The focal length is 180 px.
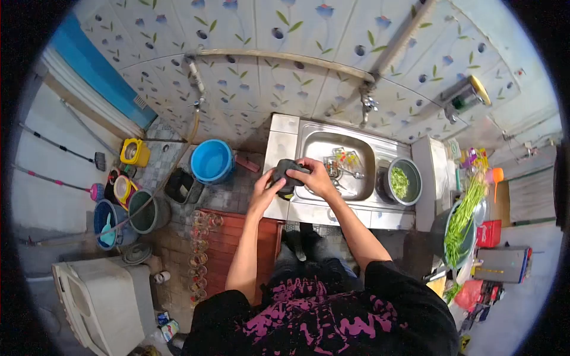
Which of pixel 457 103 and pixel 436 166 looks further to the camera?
pixel 436 166

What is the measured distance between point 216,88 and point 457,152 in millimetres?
1493

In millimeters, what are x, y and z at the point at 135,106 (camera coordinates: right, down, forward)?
(-1586, -811, 1236)

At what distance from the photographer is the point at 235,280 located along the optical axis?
383 mm

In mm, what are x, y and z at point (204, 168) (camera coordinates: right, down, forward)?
(-656, -128, 1292)

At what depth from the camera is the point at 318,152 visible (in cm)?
91.1

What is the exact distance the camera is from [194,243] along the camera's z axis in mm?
732

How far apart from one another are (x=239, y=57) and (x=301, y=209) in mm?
642

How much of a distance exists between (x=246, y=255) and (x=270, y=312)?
16.2 cm

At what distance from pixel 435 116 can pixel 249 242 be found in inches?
35.19

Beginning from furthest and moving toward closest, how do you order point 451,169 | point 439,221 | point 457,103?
1. point 451,169
2. point 439,221
3. point 457,103

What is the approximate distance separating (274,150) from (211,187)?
0.851 metres

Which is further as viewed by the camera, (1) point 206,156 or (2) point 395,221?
(1) point 206,156

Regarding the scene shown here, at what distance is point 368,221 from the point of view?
2.614ft

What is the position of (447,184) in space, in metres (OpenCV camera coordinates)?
(0.831, -0.001, 0.694)

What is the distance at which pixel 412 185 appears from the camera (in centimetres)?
78.6

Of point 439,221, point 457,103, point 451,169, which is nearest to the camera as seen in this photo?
point 457,103

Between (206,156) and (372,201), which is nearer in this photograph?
(372,201)

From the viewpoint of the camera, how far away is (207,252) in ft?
2.549

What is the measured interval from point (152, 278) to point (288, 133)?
1.574m

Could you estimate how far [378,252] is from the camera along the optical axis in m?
0.370

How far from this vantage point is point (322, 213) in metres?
0.759

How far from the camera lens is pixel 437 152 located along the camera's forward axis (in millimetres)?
718
